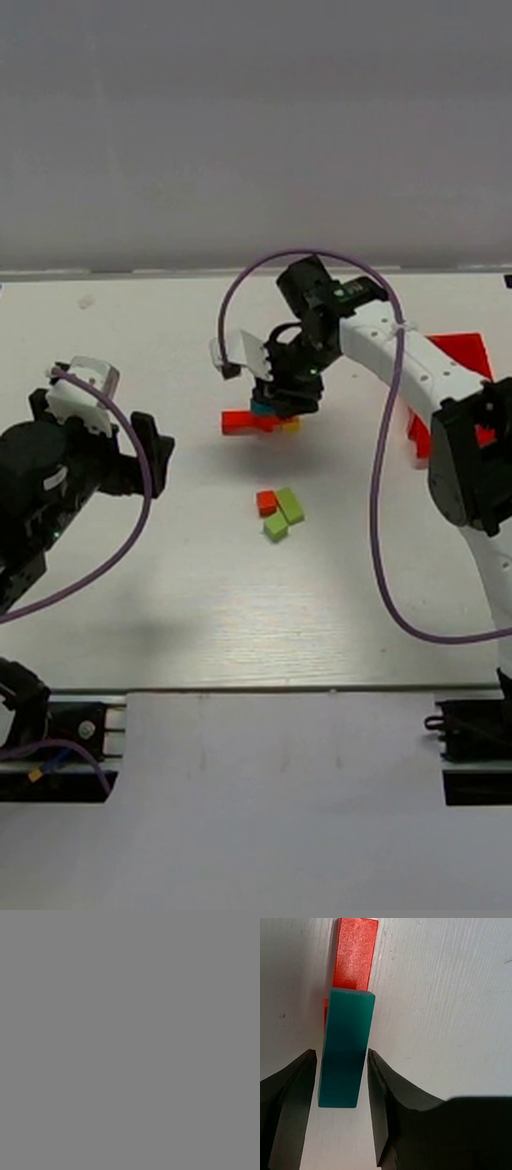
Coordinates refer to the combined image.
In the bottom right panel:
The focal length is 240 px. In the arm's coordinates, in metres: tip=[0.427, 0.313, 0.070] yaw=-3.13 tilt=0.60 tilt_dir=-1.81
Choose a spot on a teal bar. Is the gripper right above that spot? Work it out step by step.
Teal bar: pixel (346, 1046)
Going straight down, the gripper lands at: (341, 1054)
Error right in the picture ≈ 0.001 m
Error up in the picture ≈ 0.009 m
Picture right, in the arm's axes = (cos(yaw), sin(yaw)) = (cos(-3.13), sin(-3.13)) = (-1.000, -0.012)
Picture up, in the arm's axes = (-sin(yaw), cos(yaw)) = (0.012, -1.000)
Move = error right * picture right + error up * picture up = 0.001 * (-1.000, -0.012) + 0.009 * (0.012, -1.000) = (-0.001, -0.009) m
New position = tip + move = (0.427, 0.313) + (-0.001, -0.009) = (0.426, 0.304) m
Distance to move = sqrt((-0.001)^2 + (-0.009)^2) = 0.009 m
Lined up (within 0.02 m)? 0.009 < 0.02, so yes
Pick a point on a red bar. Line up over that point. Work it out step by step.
Red bar: pixel (355, 952)
Going straight down, the gripper lands at: (341, 1054)
Error right in the picture ≈ 0.014 m
Error up in the picture ≈ 0.062 m
Picture right, in the arm's axes = (cos(yaw), sin(yaw)) = (cos(-3.13), sin(-3.13)) = (-1.000, -0.012)
Picture up, in the arm's axes = (-sin(yaw), cos(yaw)) = (0.012, -1.000)
Move = error right * picture right + error up * picture up = 0.014 * (-1.000, -0.012) + 0.062 * (0.012, -1.000) = (-0.013, -0.062) m
New position = tip + move = (0.427, 0.313) + (-0.013, -0.062) = (0.414, 0.251) m
Distance to move = sqrt((-0.013)^2 + (-0.062)^2) = 0.063 m
Lined up before the move (within 0.02 m)? 0.063 >= 0.02, so no
